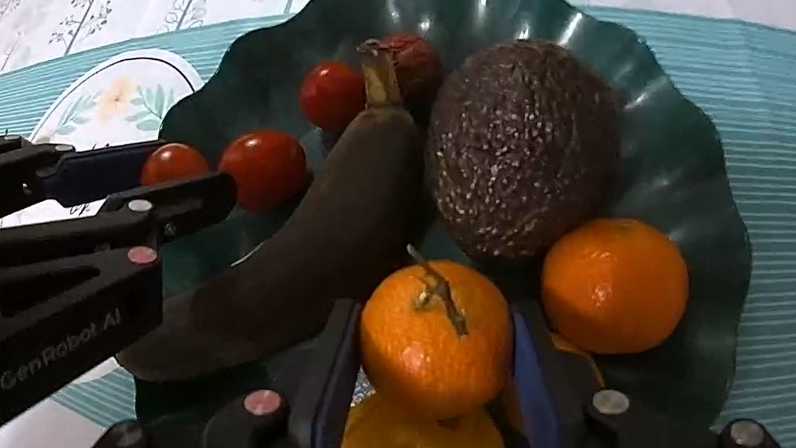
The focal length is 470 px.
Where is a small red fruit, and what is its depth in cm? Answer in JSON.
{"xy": [267, 165], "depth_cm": 16.5}
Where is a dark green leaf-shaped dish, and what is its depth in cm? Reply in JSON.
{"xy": [673, 176], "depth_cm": 14.9}
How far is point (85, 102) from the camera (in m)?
0.242
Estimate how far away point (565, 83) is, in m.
0.127
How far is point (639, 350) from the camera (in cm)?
11.9
